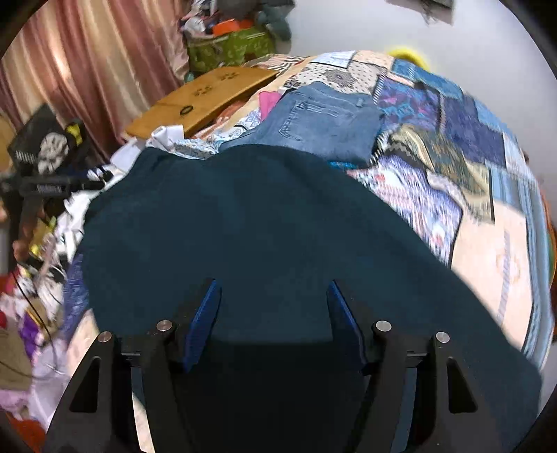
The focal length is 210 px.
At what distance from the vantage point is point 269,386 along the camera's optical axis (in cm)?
9.8

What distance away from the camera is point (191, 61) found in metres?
1.254

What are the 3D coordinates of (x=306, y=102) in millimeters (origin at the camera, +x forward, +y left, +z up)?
(368, -68, 257)

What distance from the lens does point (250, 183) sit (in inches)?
7.57

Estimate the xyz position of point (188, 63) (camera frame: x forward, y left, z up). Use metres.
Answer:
(1.253, 0.682, 1.369)

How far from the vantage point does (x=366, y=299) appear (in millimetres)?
128

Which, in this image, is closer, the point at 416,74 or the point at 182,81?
the point at 416,74

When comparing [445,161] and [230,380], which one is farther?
[445,161]

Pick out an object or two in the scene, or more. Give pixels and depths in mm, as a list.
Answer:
- pants (261, 227): 164 mm

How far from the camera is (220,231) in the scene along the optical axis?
0.164 metres

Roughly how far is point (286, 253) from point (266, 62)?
1.011 meters

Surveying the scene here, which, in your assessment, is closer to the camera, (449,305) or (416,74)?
(449,305)

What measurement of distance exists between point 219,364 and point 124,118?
1650 mm

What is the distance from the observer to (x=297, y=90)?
38.6 centimetres

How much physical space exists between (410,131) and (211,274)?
0.381 m

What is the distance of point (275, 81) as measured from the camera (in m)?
0.513

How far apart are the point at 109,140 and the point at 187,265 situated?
1.605 metres

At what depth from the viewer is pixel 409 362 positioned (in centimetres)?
5.5
